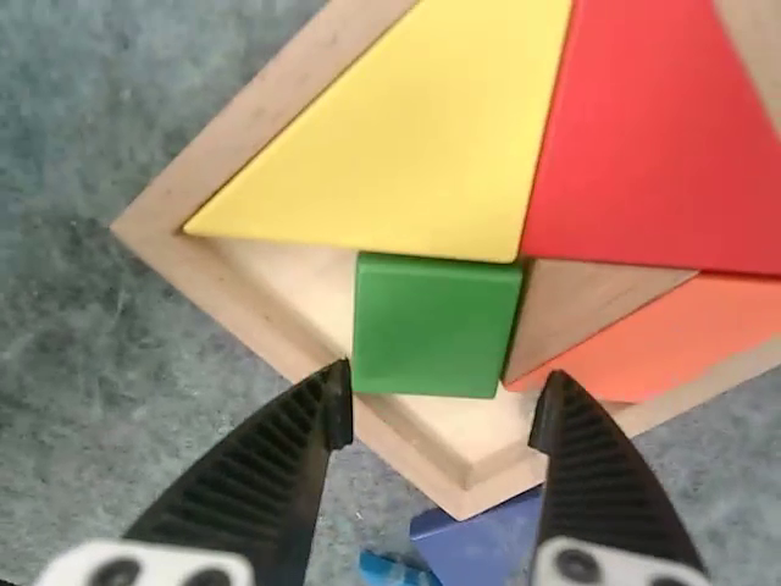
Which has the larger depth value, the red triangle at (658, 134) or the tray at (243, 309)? The tray.
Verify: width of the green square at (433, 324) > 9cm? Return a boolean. False
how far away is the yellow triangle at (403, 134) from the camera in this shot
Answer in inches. 4.1in.
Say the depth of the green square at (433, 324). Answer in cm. 12.1cm.
